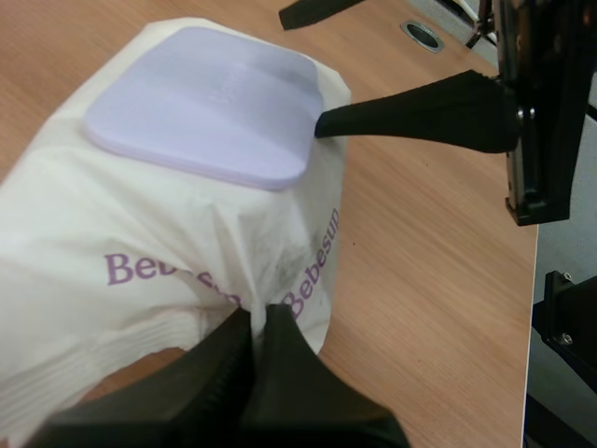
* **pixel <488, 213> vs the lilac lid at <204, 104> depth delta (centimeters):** 18.3
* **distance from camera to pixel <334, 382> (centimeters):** 7.3
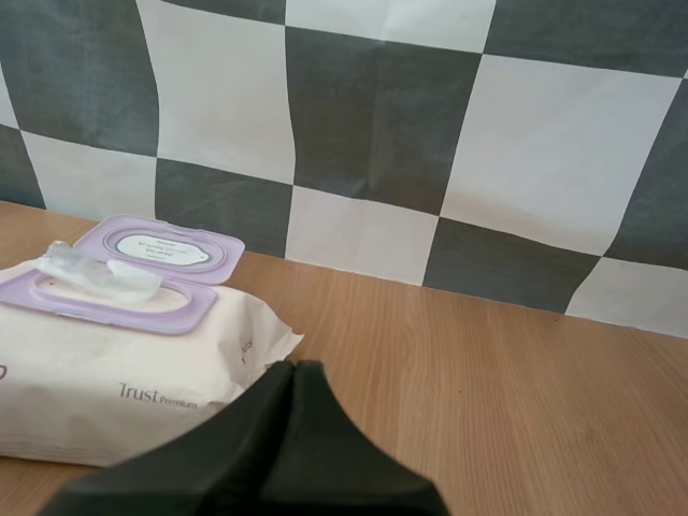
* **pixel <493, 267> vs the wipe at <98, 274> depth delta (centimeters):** 18.9
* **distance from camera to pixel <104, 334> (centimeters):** 22.5
